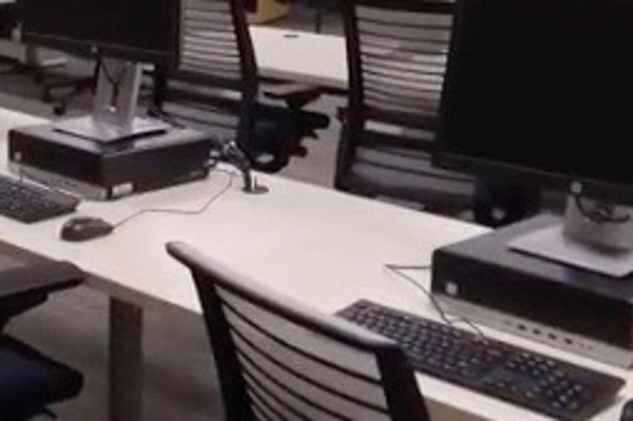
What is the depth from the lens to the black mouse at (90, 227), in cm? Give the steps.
Edges: (60, 228), (115, 228)
Physical size parallel to the image plane ≈ 10.5 cm
Size in the image = 115 - 60 = 55 px
Focal length ≈ 1360 px
Depth = focal length · physical size / size in the image = 1360 · 10.5 / 55 = 259.6 cm
